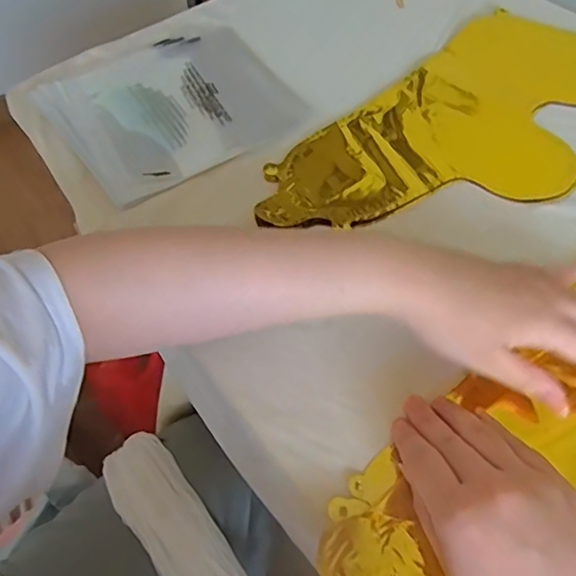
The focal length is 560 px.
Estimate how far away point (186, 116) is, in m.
0.555
